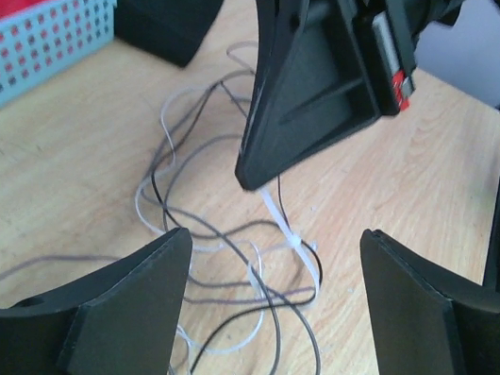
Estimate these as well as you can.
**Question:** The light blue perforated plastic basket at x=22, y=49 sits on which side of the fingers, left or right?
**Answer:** left

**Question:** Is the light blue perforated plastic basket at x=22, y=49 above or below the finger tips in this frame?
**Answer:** above

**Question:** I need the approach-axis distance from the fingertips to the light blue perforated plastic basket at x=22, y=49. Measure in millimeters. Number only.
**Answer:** 243

